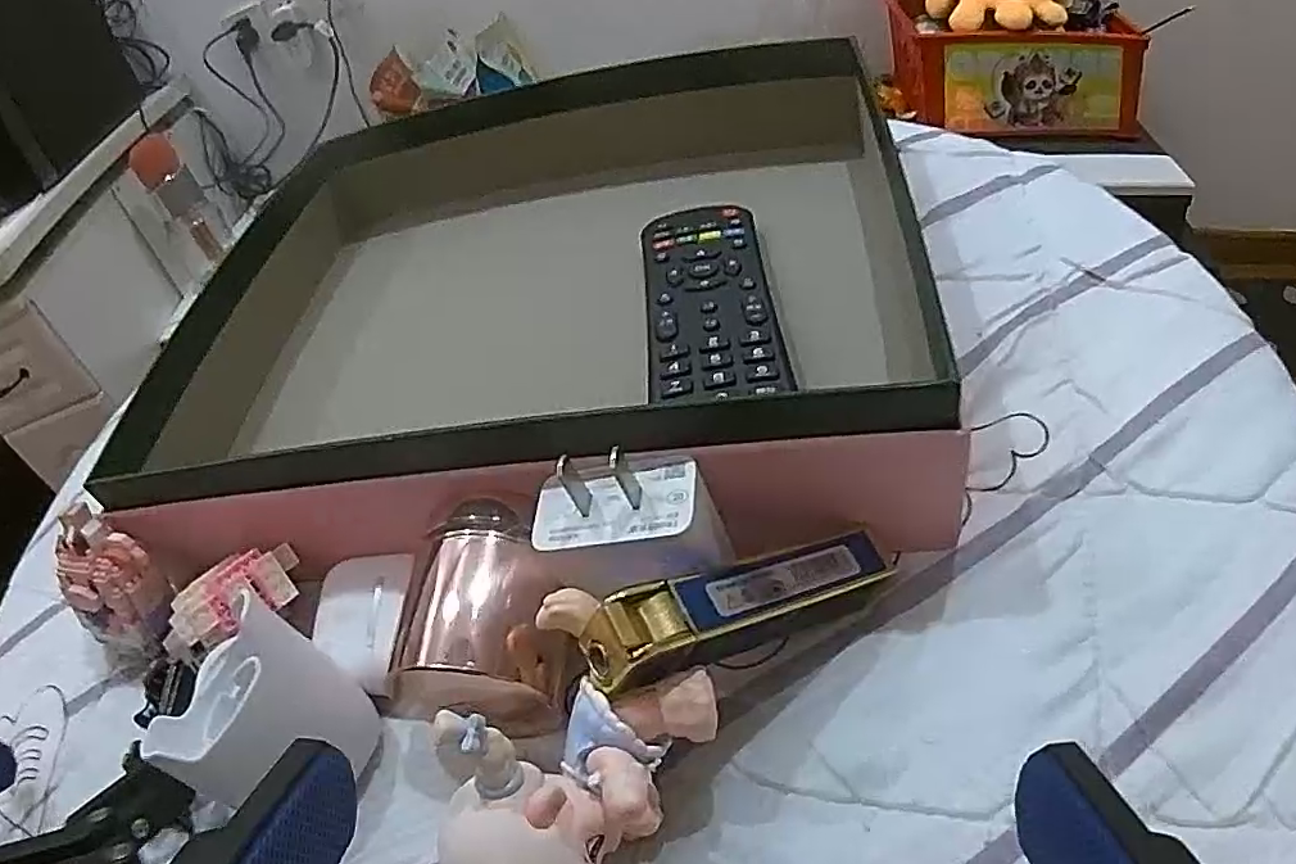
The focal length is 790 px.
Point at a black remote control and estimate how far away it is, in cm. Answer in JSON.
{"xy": [712, 343], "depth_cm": 24.5}
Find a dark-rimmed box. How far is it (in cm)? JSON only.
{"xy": [427, 320], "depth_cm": 32.0}
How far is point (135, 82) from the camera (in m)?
0.916
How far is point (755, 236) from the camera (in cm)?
29.1
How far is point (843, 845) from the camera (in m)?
0.167
